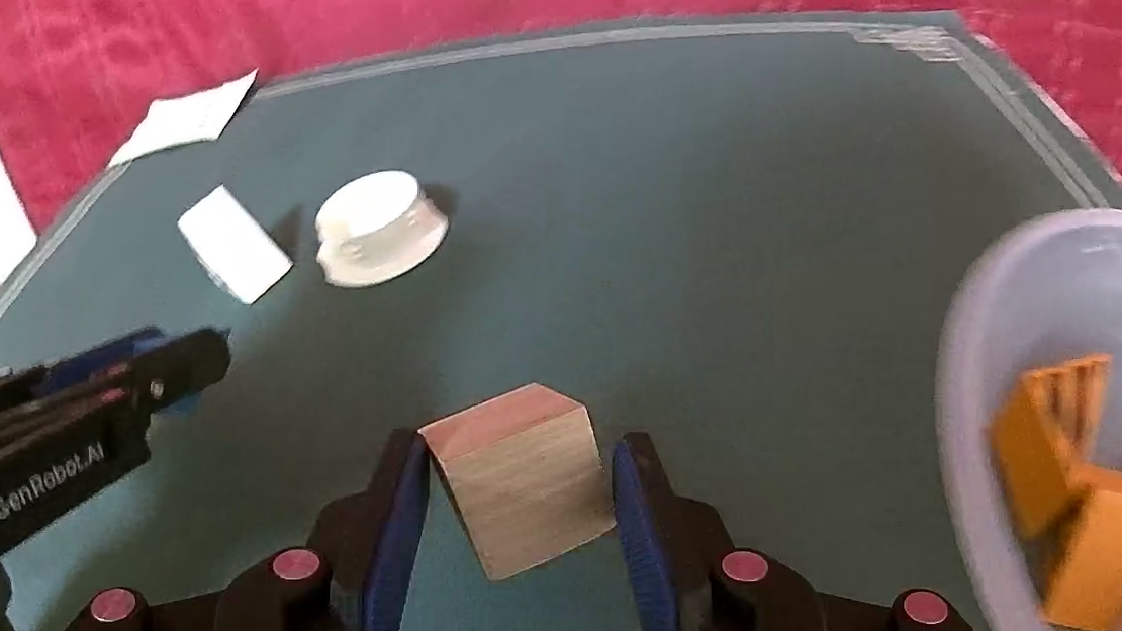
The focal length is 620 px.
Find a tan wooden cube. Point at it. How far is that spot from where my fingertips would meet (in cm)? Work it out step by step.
Where the fingertips would meet: at (520, 454), depth ≈ 12.9 cm
Tan wooden cube: at (528, 482), depth ≈ 11.4 cm
Ahead = object depth - fingertip depth = 11.4 - 12.9 = -1.5 cm
Right of the fingertips ≈ 0.1 cm
Down from the fingertips ≈ 0.2 cm
Straight-line distance = √(ahead² + right² + down²) = √((-1.5)² + 0.1² + 0.2²) = 1.5 cm
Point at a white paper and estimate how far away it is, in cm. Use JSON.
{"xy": [187, 126], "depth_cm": 50.3}
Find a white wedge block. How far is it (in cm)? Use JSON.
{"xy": [235, 243], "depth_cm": 29.5}
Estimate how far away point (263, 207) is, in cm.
36.5
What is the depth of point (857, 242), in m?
0.239
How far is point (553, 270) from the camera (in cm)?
26.5
